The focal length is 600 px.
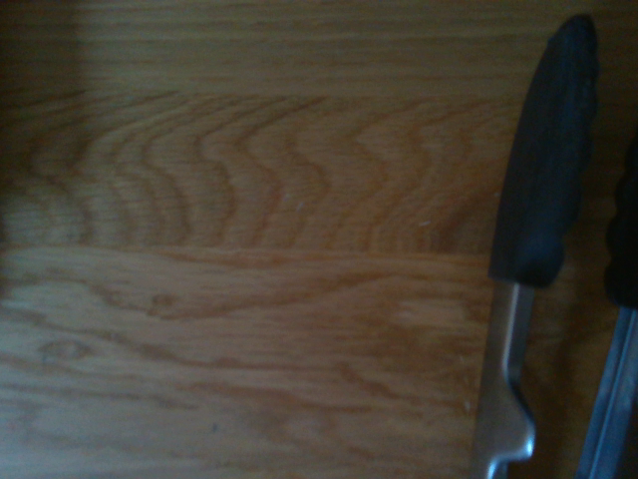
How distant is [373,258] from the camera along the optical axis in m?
0.19

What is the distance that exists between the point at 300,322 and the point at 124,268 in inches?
2.34

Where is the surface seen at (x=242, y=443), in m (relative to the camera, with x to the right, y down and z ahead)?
(-0.025, 0.069, 0.200)

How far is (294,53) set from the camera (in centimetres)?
18.5

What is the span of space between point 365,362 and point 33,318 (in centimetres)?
10.9

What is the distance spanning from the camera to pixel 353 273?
192mm

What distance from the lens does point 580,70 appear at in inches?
6.26

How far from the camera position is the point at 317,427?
0.20 meters

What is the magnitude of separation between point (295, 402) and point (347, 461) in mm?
26

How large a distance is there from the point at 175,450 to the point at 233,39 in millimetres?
134

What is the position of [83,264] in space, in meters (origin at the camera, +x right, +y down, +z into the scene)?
(-0.076, 0.010, 0.196)

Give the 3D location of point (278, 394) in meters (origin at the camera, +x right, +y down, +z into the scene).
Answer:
(-0.014, 0.052, 0.197)

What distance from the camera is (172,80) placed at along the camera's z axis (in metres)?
0.19

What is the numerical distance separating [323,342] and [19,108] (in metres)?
0.12

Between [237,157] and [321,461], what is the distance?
4.03 inches

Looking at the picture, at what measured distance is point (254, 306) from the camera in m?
0.20

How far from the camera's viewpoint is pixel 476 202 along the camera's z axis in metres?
0.19

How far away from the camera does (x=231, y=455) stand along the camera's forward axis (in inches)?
7.88
